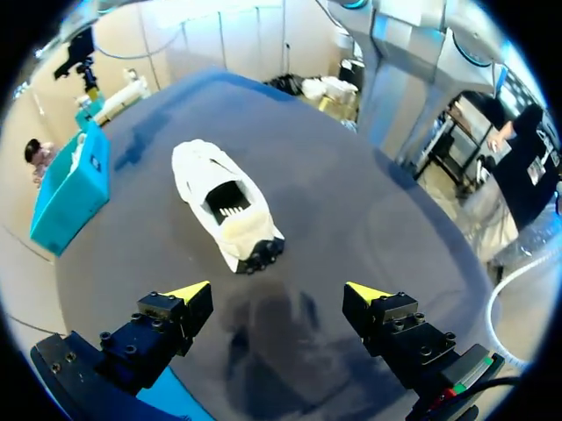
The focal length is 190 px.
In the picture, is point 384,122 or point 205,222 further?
point 384,122

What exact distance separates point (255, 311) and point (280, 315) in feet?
0.12

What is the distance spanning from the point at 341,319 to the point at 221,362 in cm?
18.7

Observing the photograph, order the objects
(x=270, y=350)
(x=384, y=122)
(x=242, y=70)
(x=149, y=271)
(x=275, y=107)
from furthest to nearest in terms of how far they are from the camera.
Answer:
1. (x=242, y=70)
2. (x=384, y=122)
3. (x=275, y=107)
4. (x=149, y=271)
5. (x=270, y=350)

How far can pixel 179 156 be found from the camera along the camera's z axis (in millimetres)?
261

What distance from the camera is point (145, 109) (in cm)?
55.8

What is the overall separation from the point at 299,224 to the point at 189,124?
43.7 cm

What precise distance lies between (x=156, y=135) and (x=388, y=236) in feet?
2.17

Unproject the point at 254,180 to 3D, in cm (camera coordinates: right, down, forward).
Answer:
(-4.8, -6.7, 35.2)

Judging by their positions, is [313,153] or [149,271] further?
[313,153]

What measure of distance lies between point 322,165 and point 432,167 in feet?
6.86

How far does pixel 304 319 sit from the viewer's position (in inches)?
9.18

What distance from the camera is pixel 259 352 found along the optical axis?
208mm

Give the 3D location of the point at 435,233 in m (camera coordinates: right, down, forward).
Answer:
(0.346, 0.041, 0.300)

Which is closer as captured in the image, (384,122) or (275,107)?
(275,107)

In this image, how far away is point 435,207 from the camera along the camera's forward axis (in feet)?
1.09

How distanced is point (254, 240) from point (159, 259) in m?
0.20

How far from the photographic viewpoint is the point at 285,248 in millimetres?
287

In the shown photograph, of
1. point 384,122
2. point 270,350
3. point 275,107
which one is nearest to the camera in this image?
point 270,350

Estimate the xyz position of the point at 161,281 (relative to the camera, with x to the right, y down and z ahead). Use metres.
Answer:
(-0.197, 0.110, 0.250)

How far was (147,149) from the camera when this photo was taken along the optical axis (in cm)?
41.1

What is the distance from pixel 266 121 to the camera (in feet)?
1.49

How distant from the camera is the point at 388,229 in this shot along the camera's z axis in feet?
1.00
